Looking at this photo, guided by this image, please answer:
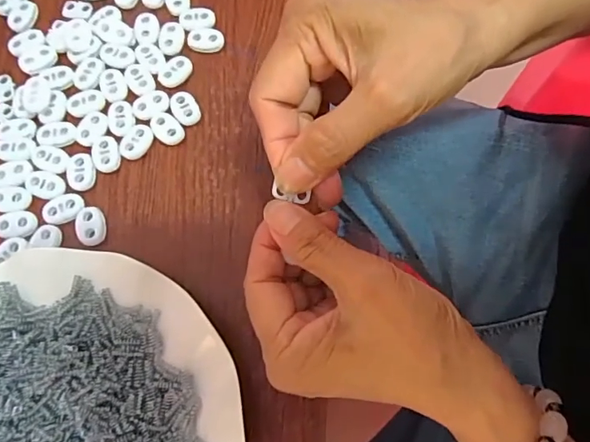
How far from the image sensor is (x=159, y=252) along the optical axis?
0.273m

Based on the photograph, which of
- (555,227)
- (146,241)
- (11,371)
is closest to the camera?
(11,371)

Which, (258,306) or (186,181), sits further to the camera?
(186,181)

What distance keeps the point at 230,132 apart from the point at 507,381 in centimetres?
20.3

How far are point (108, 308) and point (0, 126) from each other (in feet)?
0.460

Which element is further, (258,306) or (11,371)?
(11,371)

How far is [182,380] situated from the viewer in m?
0.236

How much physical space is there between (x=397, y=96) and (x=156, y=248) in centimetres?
16.0

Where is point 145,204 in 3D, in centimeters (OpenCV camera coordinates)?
(-8.7, -1.0, 28.4)

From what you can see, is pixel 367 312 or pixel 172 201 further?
pixel 172 201

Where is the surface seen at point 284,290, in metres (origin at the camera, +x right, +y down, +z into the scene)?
(-0.004, 0.031, 0.215)

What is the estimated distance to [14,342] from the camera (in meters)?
0.245

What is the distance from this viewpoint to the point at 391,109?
19.2 centimetres

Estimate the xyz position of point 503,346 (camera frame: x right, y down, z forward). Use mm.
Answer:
(158, 95, 351)

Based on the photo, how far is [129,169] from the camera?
0.946ft

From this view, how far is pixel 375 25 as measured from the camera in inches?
7.69

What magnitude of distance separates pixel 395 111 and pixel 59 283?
0.189 metres

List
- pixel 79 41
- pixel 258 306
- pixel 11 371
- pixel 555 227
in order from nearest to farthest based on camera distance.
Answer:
pixel 258 306 → pixel 11 371 → pixel 79 41 → pixel 555 227

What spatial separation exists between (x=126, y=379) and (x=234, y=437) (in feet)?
0.200

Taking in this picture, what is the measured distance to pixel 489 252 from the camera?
372 millimetres

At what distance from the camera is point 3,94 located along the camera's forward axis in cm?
30.9

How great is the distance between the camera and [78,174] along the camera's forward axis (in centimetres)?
28.5

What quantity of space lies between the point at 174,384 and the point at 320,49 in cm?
17.1
